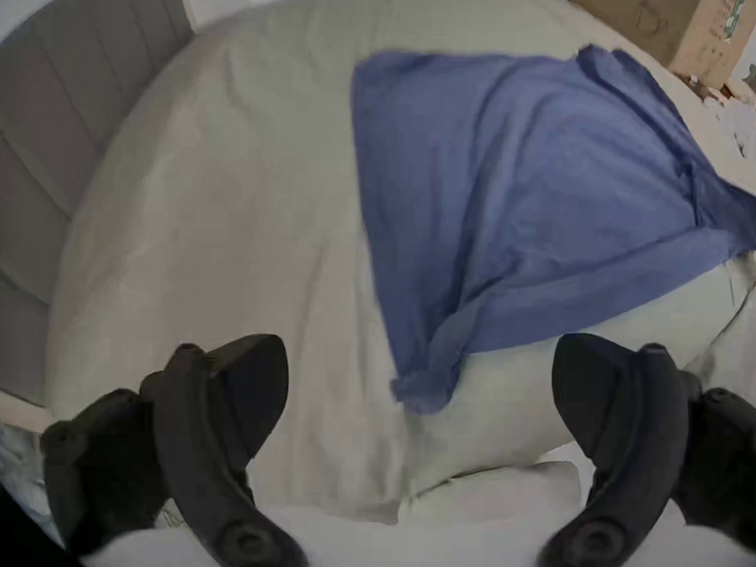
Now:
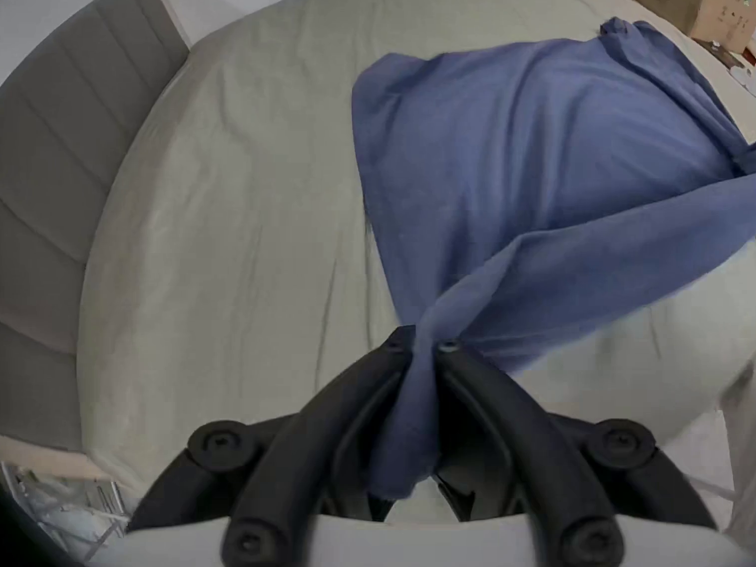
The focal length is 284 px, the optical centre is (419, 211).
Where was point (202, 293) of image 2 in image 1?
[191, 240]
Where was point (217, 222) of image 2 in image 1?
[215, 177]
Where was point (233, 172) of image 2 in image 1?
[235, 136]
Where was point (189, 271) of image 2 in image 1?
[180, 220]
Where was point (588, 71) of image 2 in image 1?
[565, 85]
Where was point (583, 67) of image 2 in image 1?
[562, 81]
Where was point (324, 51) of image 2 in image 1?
[330, 45]
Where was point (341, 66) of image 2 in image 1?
[345, 58]
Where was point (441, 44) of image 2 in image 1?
[436, 50]
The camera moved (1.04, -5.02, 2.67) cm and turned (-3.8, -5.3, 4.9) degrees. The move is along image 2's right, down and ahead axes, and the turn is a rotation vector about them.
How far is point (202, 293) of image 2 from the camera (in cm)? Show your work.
Match in image 1: (191, 240)
Lens distortion: too large to triangulate
Estimated depth ≈ 22.5 cm
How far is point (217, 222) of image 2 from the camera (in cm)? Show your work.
Match in image 1: (215, 177)
Lens distortion: too large to triangulate
Estimated depth ≈ 26.5 cm
